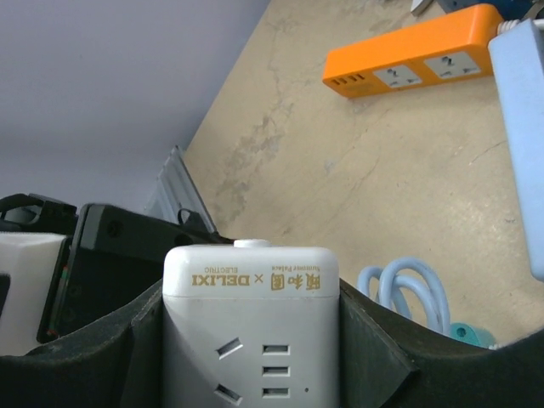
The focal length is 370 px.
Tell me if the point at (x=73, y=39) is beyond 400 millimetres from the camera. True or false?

true

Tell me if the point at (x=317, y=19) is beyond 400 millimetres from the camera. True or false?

true

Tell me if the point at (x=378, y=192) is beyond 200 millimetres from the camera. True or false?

true

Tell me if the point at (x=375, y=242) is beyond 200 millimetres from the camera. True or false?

true

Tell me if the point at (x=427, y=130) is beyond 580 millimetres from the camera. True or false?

false

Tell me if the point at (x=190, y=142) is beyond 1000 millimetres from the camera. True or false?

false

